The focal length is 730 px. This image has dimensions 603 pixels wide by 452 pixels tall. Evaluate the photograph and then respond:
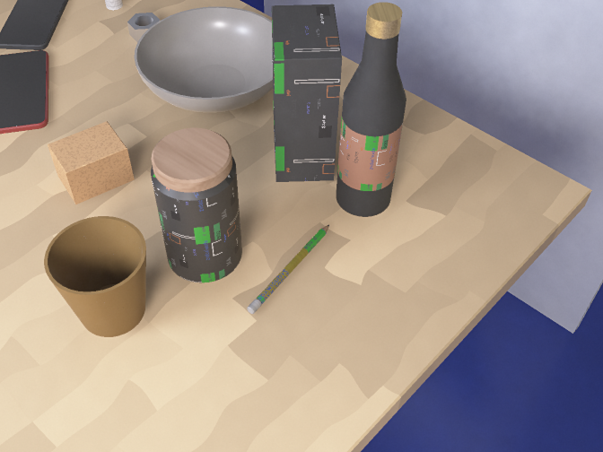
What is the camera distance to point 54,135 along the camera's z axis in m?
0.858

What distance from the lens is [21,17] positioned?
1.004 meters

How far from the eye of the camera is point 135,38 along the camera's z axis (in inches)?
38.54

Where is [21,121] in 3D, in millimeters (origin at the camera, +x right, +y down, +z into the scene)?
(-334, -125, 862)

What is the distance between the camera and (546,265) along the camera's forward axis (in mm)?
1421

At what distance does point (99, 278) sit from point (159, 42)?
1.195 ft

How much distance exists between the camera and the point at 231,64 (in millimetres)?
946

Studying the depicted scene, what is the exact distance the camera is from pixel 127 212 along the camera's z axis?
0.780 m

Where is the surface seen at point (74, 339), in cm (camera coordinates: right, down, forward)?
(-21.2, 10.6, 67.5)

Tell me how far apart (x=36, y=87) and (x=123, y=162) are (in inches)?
8.31

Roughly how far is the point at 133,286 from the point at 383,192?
0.280m

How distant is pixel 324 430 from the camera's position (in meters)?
0.621

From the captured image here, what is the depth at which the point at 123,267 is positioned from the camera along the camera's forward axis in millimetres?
696

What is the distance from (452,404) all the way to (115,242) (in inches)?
35.10

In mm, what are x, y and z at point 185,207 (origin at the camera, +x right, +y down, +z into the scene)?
(-101, -16, 630)

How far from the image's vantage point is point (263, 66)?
930 millimetres
